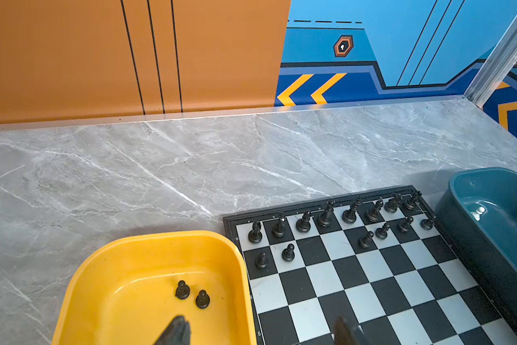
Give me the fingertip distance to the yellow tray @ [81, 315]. 24.9 cm
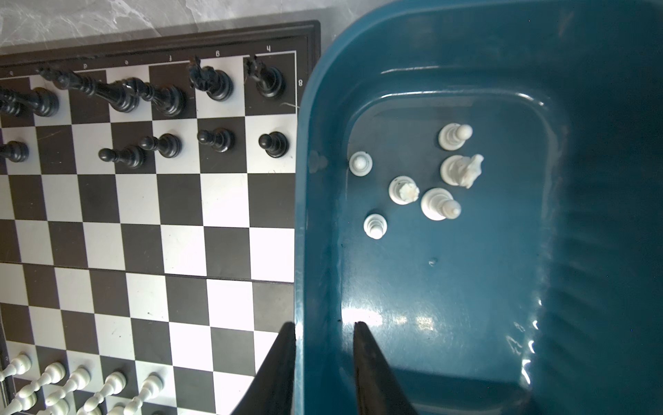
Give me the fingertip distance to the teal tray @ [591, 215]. 15.8 cm
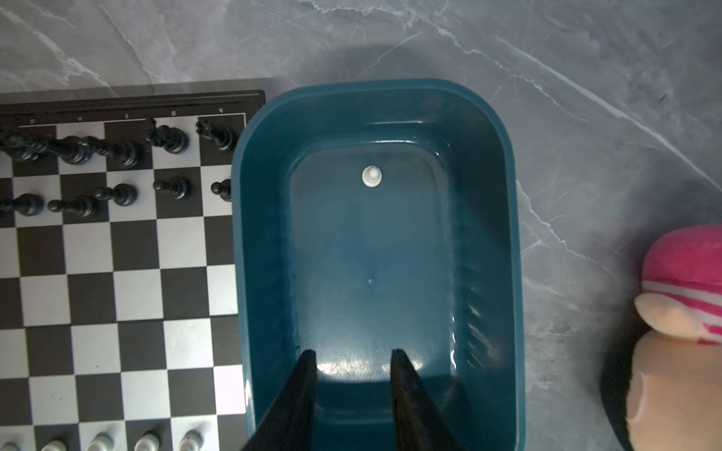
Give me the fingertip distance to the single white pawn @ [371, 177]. 13.8 cm
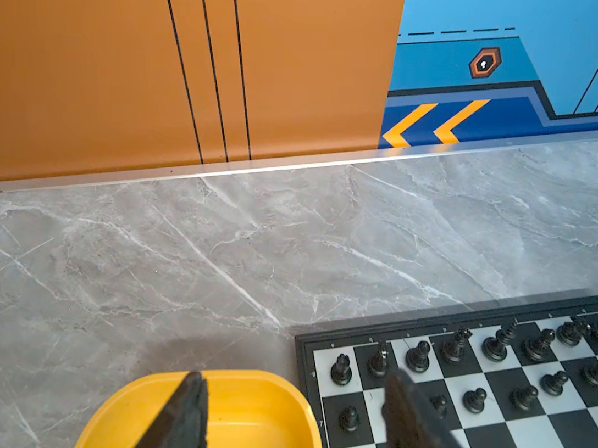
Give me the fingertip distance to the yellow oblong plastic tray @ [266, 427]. 24.8 cm
